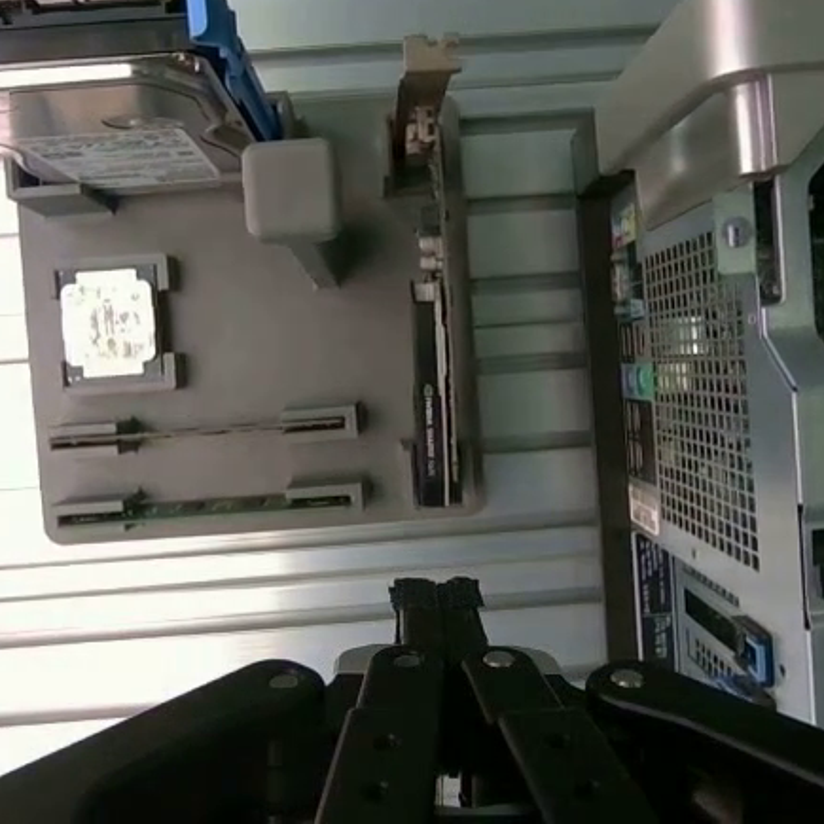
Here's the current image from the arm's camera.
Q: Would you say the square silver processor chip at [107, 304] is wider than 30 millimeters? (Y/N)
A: Y.
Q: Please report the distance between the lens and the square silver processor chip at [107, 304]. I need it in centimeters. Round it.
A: ~35 centimeters.
